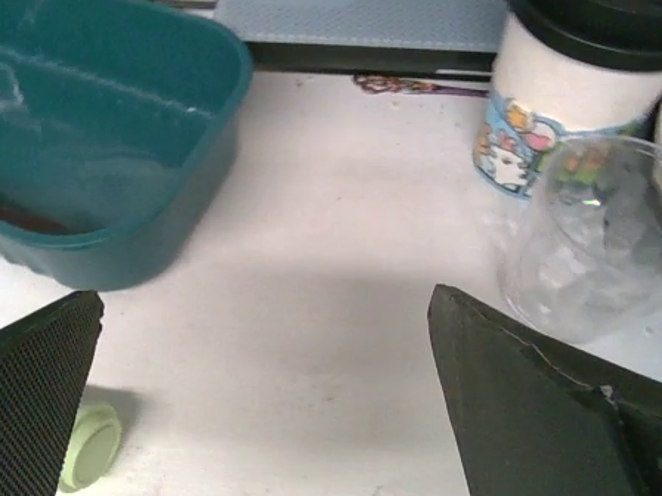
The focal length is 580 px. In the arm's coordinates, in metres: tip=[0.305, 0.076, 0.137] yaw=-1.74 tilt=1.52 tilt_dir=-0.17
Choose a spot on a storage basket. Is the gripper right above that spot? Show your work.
Storage basket: at (127, 232)
Where the gripper would land: (260, 451)
Offset right in the image ~ -0.053 m
Offset up in the image ~ 0.070 m
Image right, in the arm's axes = (cos(yaw), sin(yaw)) = (cos(-1.74), sin(-1.74)) = (-0.168, -0.986)
Image up, in the arm's axes = (-sin(yaw), cos(yaw)) = (0.986, -0.168)
Move = offset right * image right + offset up * image up = -0.053 * (-0.168, -0.986) + 0.070 * (0.986, -0.168) = (0.078, 0.040) m
New position = tip + move = (0.305, 0.076) + (0.078, 0.040) = (0.383, 0.116) m
Length of the move = sqrt(0.078**2 + 0.040**2) = 0.088 m
Lined up (within 0.02 m)? 0.088 >= 0.02, so no
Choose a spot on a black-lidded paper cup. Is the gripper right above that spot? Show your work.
Black-lidded paper cup: at (556, 70)
Where the gripper would land: (260, 451)
Offset right in the image ~ 0.133 m
Offset up in the image ~ 0.134 m
Image right, in the arm's axes = (cos(yaw), sin(yaw)) = (cos(-1.74), sin(-1.74)) = (-0.168, -0.986)
Image up, in the arm's axes = (-sin(yaw), cos(yaw)) = (0.986, -0.168)
Move = offset right * image right + offset up * image up = 0.133 * (-0.168, -0.986) + 0.134 * (0.986, -0.168) = (0.110, -0.154) m
New position = tip + move = (0.305, 0.076) + (0.110, -0.154) = (0.415, -0.078) m
Length of the move = sqrt(0.110**2 + (-0.154)**2) = 0.189 m
Lined up (within 0.02 m)? 0.189 >= 0.02, so no
